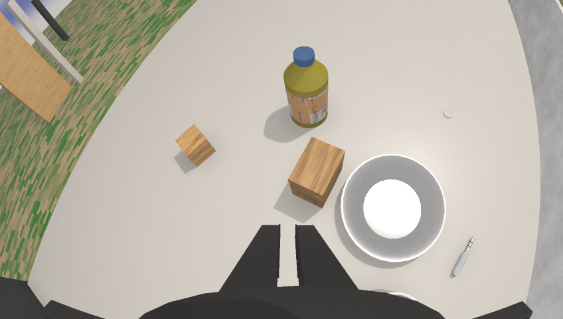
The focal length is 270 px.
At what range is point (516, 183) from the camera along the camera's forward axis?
374 mm

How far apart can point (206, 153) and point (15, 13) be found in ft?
6.501

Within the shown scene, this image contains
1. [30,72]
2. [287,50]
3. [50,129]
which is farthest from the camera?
[50,129]

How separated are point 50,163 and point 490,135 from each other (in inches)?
92.34

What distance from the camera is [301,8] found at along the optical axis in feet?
2.054

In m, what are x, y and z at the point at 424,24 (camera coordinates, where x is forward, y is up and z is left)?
(0.558, 0.336, -0.358)

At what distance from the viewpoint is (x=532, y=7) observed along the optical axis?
516mm

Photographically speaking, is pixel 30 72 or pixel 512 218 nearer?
pixel 512 218

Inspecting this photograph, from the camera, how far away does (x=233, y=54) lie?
22.96 inches

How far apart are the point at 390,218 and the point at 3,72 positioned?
2358mm

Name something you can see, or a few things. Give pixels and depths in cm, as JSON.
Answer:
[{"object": "coin", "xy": [447, 113], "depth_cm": 44.9}, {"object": "plug", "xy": [462, 258], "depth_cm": 33.6}, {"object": "block", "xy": [317, 171], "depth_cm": 36.6}, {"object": "plate", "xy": [393, 208], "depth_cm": 39.4}, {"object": "bottle", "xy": [307, 88], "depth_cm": 38.0}]

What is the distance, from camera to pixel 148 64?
0.620m

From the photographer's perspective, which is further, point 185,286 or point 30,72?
point 30,72

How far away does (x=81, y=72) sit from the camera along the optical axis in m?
1.841

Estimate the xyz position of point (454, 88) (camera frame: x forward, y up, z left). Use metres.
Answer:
(0.473, 0.148, -0.359)

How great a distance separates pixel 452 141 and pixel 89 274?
2.421 ft

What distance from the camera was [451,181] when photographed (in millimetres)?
400

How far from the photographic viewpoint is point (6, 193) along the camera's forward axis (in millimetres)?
1456
